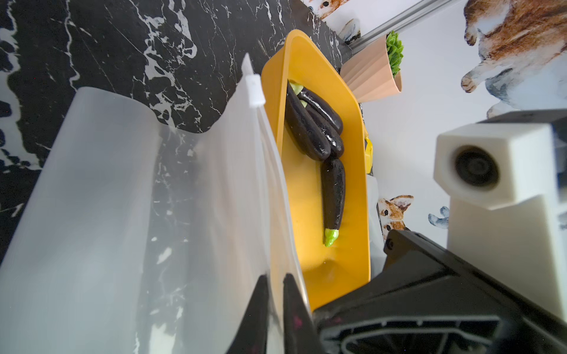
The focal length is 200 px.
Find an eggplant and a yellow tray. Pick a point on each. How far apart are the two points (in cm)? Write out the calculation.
Eggplant: at (333, 183), depth ≈ 36.7 cm
Yellow tray: at (335, 267), depth ≈ 35.7 cm
Gap across the image ≈ 14.1 cm
Depth gap = 36.7 - 35.7 = 1.0 cm
Total distance = √(gap across the image² + depth gap²) = √(14.1² + 1.0²) = 14.1 cm
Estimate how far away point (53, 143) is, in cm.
13.9
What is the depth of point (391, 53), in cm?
45.4
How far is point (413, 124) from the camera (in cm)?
58.3
